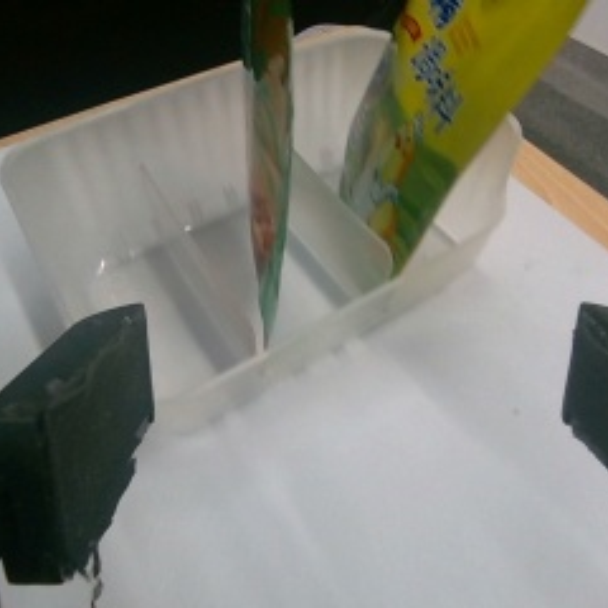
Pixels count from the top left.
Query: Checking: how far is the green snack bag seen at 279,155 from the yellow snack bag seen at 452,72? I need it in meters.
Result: 0.096
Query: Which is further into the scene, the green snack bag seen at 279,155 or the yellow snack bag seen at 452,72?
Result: yellow snack bag
